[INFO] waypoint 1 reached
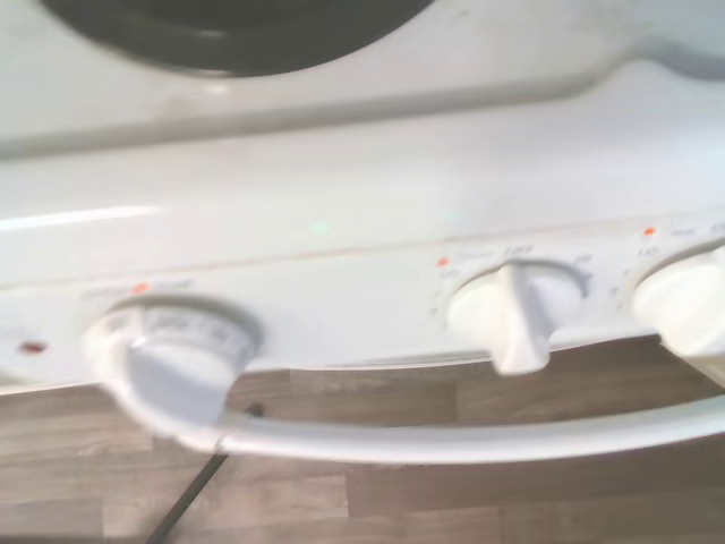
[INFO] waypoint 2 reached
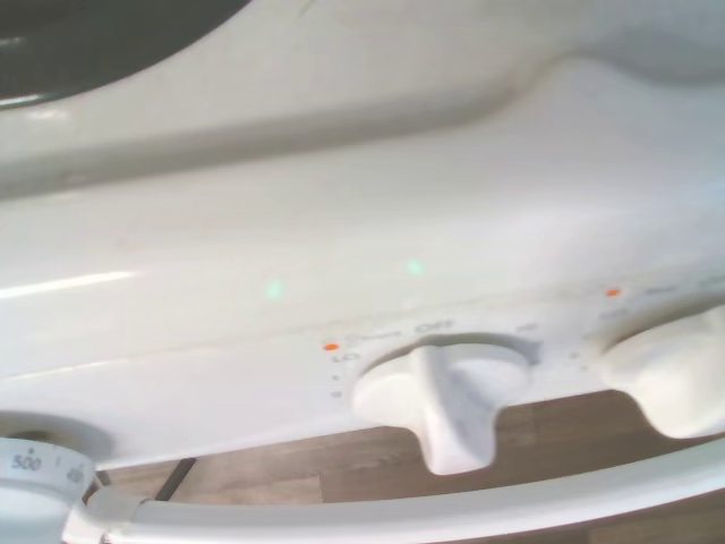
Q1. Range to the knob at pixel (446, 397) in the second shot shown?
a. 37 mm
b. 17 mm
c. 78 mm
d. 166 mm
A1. d

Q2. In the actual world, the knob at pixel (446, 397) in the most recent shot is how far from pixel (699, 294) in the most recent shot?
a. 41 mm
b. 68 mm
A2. b

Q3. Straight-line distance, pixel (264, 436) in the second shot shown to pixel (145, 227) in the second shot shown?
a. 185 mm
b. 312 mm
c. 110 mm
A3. c

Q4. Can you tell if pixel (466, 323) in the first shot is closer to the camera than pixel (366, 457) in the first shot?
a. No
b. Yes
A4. b

